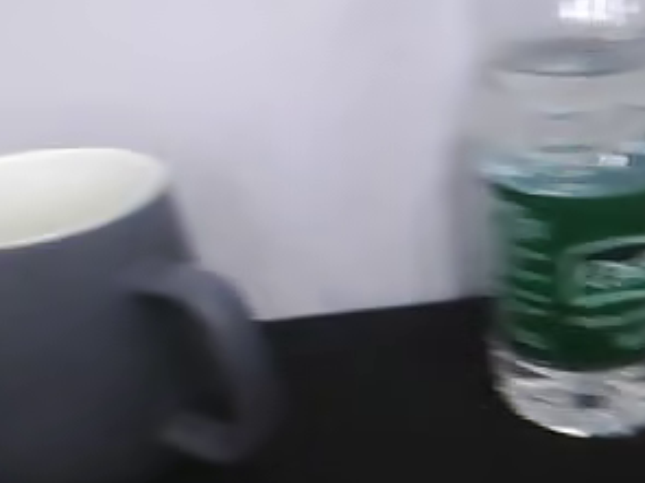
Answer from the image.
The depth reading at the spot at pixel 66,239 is 27.9cm.
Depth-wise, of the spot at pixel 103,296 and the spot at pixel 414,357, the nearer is the spot at pixel 103,296.
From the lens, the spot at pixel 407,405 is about 33.2cm away.
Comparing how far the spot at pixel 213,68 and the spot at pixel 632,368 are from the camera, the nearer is the spot at pixel 632,368.
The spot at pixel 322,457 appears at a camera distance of 31.1cm.
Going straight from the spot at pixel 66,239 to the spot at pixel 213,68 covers 10.5cm.
